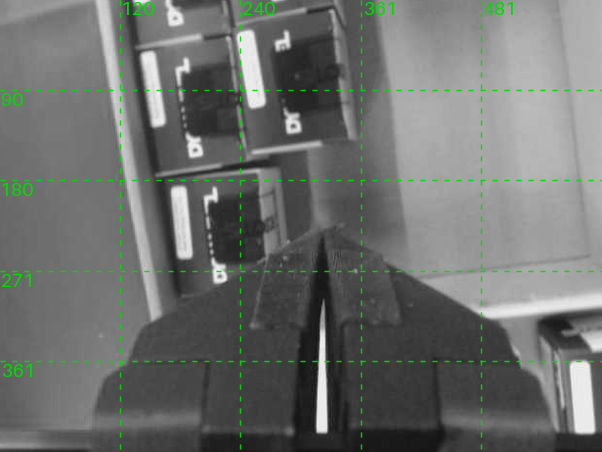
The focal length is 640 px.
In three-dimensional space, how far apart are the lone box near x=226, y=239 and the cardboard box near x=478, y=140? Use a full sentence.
The direct distance between the lone box near x=226, y=239 and the cardboard box near x=478, y=140 works out to 5.6 inches.

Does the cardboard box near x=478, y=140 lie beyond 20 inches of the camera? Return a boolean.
false

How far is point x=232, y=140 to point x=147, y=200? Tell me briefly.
From point x=232, y=140 to point x=147, y=200 it is 1.9 inches.

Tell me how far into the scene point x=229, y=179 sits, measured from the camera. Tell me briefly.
From the lens, point x=229, y=179 is about 12.0 inches away.

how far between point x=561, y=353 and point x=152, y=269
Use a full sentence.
Measured in 3D, the distance from point x=561, y=353 to point x=152, y=269 is 7.6 inches.

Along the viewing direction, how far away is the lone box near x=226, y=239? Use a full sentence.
The lone box near x=226, y=239 is at a depth of 12.1 inches.

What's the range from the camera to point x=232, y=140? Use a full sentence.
Seen from the camera, point x=232, y=140 lies at a depth of 11.9 inches.

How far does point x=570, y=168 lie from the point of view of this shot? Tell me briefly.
From the lens, point x=570, y=168 is about 13.0 inches away.

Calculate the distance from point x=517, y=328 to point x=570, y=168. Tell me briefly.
From point x=517, y=328 to point x=570, y=168 it is 3.4 inches.

